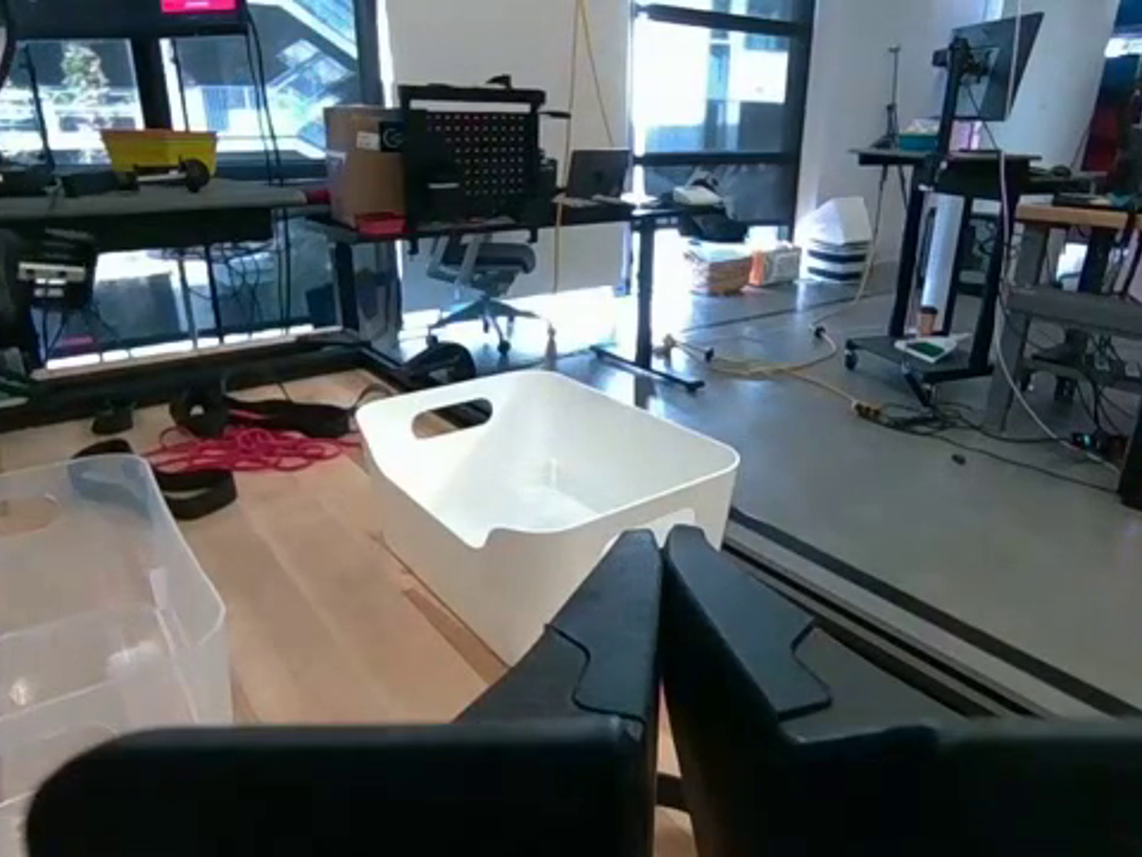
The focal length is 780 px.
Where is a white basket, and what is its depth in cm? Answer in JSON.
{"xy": [543, 510], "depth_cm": 50.2}
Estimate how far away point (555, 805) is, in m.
0.035
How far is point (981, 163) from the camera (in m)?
2.964
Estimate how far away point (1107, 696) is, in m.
1.622
